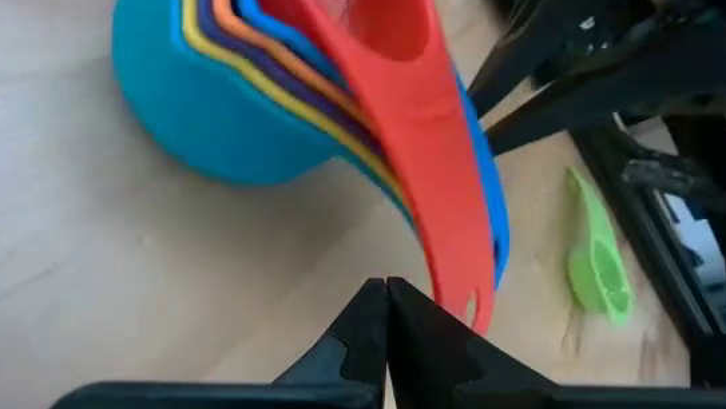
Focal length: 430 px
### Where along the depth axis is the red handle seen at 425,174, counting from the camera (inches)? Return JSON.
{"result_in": 4.4}

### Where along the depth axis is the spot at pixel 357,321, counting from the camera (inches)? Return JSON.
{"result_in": 3.1}

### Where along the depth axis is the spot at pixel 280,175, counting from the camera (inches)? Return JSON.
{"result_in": 5.5}

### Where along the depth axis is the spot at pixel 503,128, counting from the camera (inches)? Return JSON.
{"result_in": 6.7}

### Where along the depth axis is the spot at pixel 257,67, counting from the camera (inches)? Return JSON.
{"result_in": 3.6}

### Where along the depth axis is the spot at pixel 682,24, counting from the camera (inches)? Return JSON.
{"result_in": 5.6}

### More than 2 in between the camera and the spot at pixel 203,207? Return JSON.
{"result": true}

